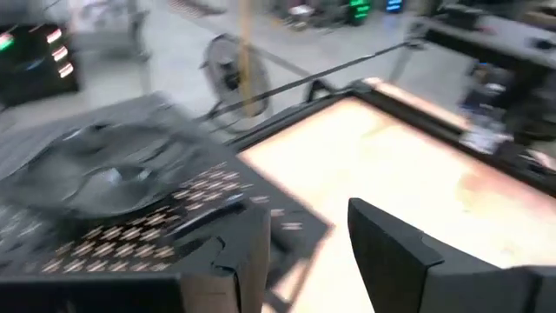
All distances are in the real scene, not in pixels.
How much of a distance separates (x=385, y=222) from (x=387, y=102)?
0.671m

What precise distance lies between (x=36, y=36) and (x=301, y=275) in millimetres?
2229

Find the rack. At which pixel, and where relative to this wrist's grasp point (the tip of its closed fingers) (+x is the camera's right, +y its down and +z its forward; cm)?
(129, 237), offset (-10.1, 2.8, 5.8)

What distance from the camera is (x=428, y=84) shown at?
313.9cm

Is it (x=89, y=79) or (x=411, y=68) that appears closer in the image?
(x=89, y=79)

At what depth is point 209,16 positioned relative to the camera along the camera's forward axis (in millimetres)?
3854

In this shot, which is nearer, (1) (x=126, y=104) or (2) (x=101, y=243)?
(2) (x=101, y=243)

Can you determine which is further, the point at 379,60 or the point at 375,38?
the point at 375,38

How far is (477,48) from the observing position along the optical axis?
86.1 centimetres

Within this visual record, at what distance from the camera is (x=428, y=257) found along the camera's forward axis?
0.198 feet

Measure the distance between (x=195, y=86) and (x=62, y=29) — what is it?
2.975 ft

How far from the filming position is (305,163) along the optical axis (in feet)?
1.597

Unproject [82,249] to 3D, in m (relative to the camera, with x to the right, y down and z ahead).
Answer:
(-0.112, 0.052, 0.158)

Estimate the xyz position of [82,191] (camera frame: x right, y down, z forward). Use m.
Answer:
(-0.129, 0.021, 0.181)

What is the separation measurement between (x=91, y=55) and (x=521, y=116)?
118.17 inches

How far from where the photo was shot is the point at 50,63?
1.818m

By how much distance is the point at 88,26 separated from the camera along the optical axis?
2.975 metres

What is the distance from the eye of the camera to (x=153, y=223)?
176 millimetres
